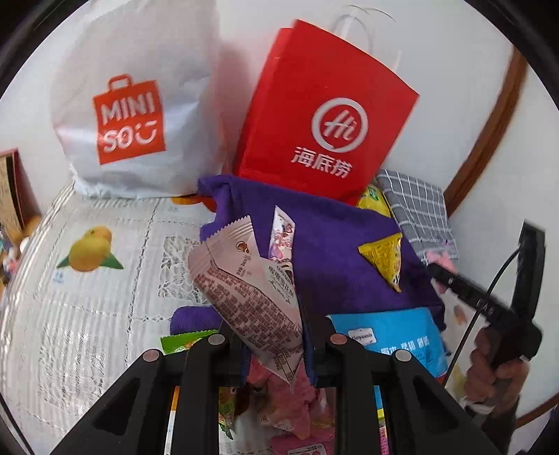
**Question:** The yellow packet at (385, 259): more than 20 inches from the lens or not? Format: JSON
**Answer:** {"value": false}

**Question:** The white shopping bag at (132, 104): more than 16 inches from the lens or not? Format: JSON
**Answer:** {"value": false}

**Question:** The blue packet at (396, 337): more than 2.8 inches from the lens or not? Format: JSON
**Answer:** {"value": true}

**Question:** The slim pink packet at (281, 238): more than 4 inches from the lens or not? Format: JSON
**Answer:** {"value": true}

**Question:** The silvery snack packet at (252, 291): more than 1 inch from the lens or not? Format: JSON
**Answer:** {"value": true}

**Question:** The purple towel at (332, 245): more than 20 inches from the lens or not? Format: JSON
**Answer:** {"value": false}

